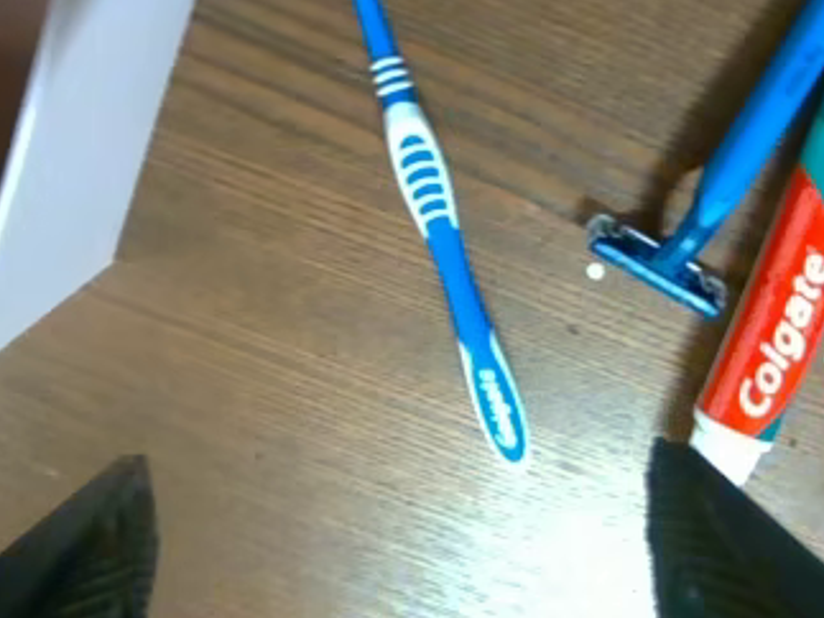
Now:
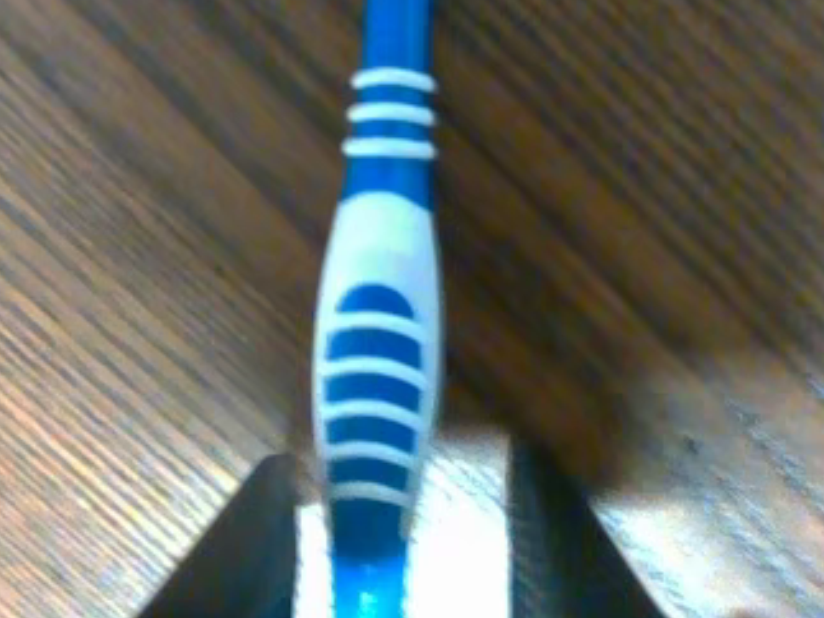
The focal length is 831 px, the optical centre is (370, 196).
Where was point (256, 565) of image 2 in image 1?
on the gripper
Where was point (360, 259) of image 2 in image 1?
[399, 129]
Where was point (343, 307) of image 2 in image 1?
[400, 149]
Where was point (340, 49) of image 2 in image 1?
[364, 59]
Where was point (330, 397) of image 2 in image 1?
[408, 183]
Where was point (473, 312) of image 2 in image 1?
[450, 138]
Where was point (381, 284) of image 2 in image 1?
[410, 135]
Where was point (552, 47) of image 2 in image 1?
[439, 27]
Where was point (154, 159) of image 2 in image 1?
[305, 128]
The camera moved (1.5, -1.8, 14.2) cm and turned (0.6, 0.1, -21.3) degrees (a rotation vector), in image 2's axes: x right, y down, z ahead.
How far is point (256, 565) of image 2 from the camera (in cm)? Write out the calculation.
Same point in image 1: it moves with the camera, so can't triangulate
Depth by eye ≈ 7.0 cm
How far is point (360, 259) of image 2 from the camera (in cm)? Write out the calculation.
Same point in image 1: (399, 129)
Lens distortion: small
With the camera's turn undone = (399, 129) rotated by (-0.6, -0.1, 21.3) degrees = (418, 152)
Disparity in y = 152 - 259 = -107 px
Pixels from centre = 152 - 196 = -44 px
Depth = (focal length × move down - pixels from centre × move ahead) / disparity = (831 × (-1.8) - (-44) × 14.2) / (-107) = (-1495.8 - (-624.8)) / (-107) = -871 / (-107) = 8.1 cm
